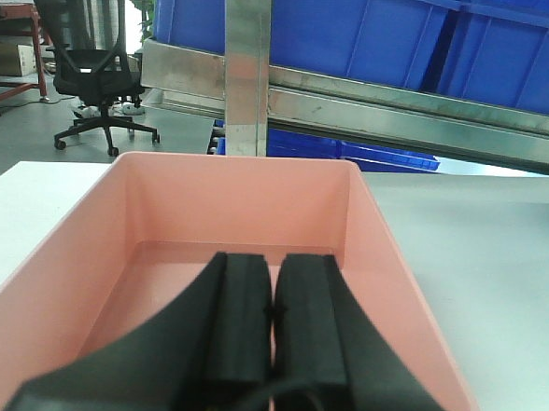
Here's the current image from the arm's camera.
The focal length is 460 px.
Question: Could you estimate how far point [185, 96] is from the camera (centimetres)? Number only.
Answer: 73.2

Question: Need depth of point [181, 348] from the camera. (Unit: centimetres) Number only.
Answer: 7.2

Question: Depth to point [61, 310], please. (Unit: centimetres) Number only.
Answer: 32.6

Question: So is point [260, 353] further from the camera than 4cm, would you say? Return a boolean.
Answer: True

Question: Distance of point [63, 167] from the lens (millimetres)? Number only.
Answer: 692

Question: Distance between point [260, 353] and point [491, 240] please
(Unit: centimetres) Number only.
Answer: 55.0

